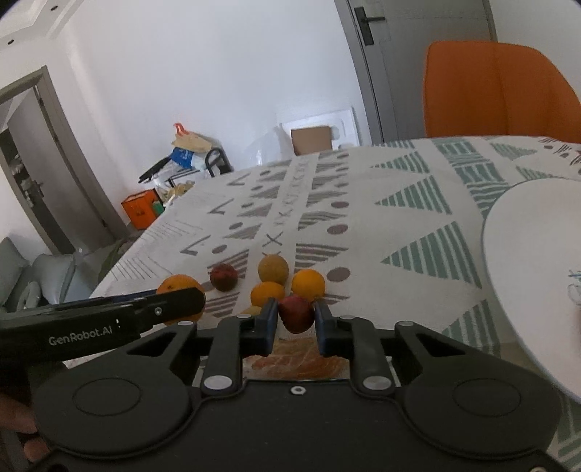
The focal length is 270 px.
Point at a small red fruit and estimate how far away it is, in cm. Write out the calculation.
Position in the image: (296, 312)
Opposite edges: (290, 295), (304, 332)
Size in pixels = sqrt((304 - 290)^2 + (332 - 295)^2) = 40 px
Physical size ≈ 1.9 cm
Distance from the camera = focal length * physical size / size in pixels = 270 * 1.9 / 40 = 12.8 cm
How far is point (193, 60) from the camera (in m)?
1.397
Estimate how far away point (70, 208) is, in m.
2.164
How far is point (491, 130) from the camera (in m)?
0.481
